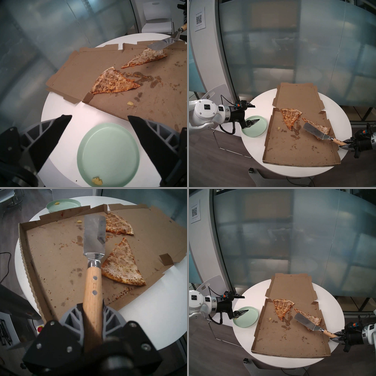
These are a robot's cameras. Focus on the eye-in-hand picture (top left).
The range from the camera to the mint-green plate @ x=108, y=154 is 24.6 centimeters.
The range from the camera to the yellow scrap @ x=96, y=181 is 20.8 centimeters.
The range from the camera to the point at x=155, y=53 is 37.1 centimeters.
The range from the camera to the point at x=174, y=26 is 118.7 centimeters.
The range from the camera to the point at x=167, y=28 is 102.2 centimeters.
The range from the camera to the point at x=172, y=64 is 31.3 centimeters.
